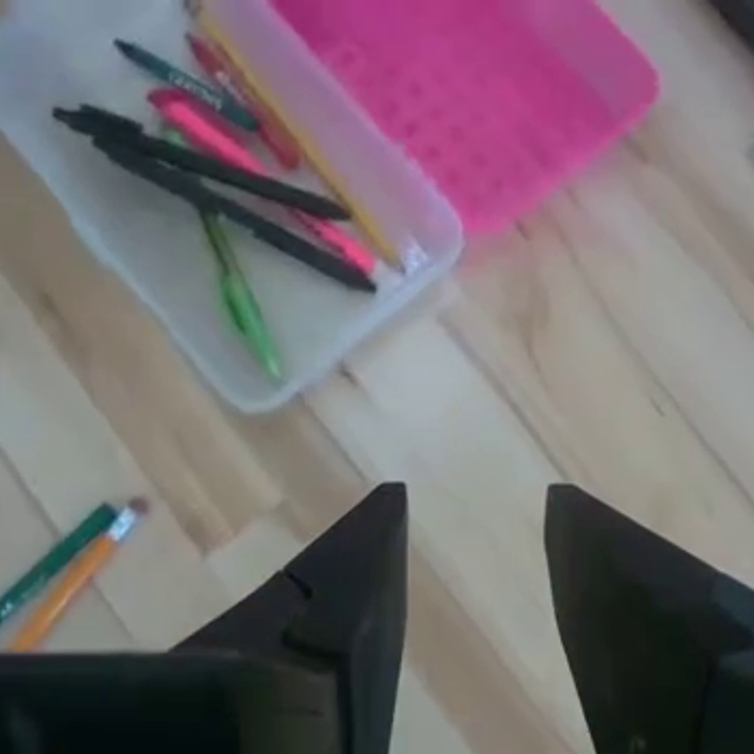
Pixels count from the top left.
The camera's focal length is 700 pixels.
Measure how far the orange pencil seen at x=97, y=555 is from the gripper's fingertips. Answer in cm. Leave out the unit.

25.3

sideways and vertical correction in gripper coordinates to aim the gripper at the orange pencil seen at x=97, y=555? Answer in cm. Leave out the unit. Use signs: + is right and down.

(-15.0, 11.8)

